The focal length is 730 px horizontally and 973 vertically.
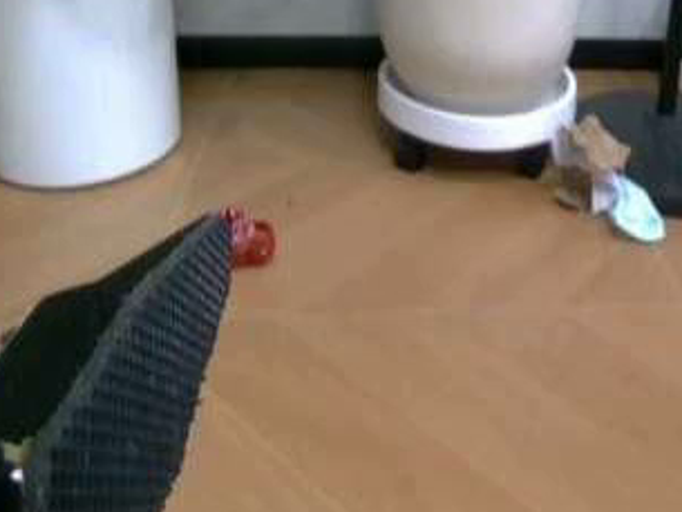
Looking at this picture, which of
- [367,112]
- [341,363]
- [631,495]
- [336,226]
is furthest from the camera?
[367,112]

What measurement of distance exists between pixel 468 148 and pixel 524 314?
1.079ft

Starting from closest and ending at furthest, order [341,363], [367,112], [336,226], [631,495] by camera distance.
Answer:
1. [631,495]
2. [341,363]
3. [336,226]
4. [367,112]

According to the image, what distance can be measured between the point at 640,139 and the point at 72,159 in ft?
3.376

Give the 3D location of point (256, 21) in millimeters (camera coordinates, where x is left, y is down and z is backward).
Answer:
(198, -424, -1765)

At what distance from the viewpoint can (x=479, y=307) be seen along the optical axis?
1.044 m

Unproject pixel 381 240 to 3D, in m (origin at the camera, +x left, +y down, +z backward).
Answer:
(-0.069, -0.020, -1.197)

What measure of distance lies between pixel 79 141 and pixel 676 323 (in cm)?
101.9

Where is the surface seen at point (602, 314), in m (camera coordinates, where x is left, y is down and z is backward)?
(-0.384, 0.065, -1.013)

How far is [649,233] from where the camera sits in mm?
1136

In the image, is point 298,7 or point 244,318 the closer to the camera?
point 244,318

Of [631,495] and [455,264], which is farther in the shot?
[455,264]

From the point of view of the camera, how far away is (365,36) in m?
1.755

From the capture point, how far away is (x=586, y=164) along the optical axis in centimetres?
119.0

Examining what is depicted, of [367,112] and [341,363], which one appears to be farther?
[367,112]

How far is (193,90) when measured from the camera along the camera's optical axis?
1694 mm

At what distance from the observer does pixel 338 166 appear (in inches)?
54.92

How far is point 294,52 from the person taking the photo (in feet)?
5.813

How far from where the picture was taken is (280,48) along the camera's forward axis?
1.769 meters

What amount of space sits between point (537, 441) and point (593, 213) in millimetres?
487

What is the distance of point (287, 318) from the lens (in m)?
1.054

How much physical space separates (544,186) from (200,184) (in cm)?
63.4

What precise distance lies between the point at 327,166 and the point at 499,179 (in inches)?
13.00
